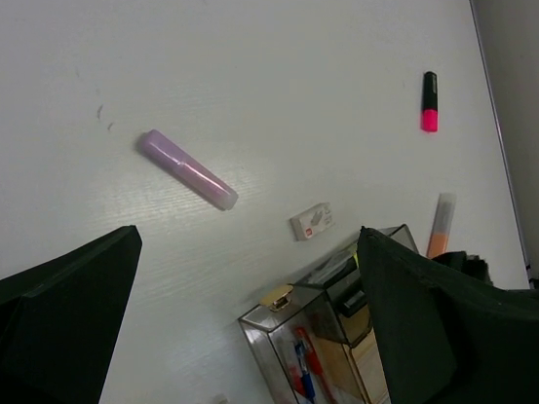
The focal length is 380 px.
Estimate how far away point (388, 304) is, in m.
0.11
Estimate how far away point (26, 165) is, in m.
0.33
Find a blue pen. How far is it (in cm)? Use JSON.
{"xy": [300, 350], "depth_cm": 45.3}
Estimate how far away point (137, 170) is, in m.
0.38
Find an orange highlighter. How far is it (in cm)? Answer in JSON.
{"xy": [439, 240], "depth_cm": 61.1}
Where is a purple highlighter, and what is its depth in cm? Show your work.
Position in the image: (171, 158)
Edges: (143, 136), (232, 206)
Size in the image = sqrt((232 - 143)^2 + (206 - 136)^2) = 113 px
Real size: about 11.9 cm
Depth = focal length * real size / size in the image = 380 * 11.9 / 113 = 40.0 cm
